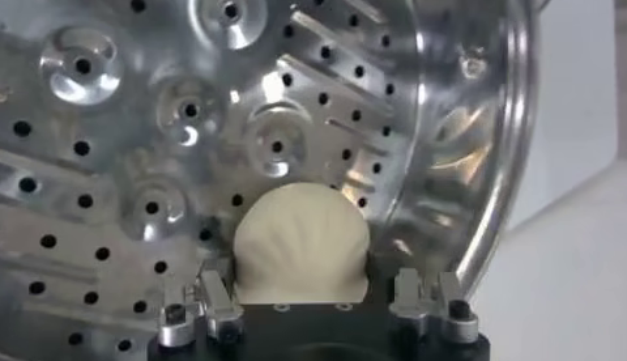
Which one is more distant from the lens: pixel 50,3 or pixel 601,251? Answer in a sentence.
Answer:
That's pixel 601,251.
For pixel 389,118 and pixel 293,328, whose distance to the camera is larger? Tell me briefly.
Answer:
Farther: pixel 389,118
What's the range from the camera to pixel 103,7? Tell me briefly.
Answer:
6.9 inches from the camera.
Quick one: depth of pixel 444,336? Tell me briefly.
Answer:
6.2 inches or so.
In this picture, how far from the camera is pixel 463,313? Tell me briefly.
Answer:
Roughly 6.2 inches.
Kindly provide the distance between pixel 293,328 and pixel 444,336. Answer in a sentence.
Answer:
They're about 2.1 inches apart.
